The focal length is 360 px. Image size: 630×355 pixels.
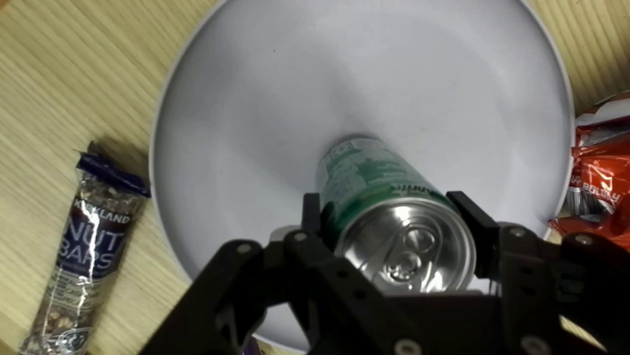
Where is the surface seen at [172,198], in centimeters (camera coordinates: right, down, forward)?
(-8.8, 1.5, 21.6)

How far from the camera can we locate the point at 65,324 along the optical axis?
0.22 meters

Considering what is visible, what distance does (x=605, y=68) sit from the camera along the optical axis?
0.784ft

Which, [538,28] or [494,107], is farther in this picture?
[494,107]

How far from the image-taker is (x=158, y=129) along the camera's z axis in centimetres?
20.4

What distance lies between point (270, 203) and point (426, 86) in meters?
0.12

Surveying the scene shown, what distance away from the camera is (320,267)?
0.10 meters

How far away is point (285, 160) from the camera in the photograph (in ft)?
0.74

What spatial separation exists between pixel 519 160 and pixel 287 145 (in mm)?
157

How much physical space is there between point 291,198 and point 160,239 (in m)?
0.09

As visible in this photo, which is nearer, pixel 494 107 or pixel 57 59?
pixel 57 59

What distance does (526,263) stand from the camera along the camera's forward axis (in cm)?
9.6

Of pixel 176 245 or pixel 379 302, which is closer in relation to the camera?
pixel 379 302

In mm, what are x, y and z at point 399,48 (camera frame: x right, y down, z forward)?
(49, -75, 215)

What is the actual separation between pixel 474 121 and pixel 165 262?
0.22 meters

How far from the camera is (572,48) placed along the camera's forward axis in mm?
233

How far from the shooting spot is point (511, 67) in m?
0.22

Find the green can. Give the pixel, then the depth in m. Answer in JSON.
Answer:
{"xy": [381, 190], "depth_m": 0.139}
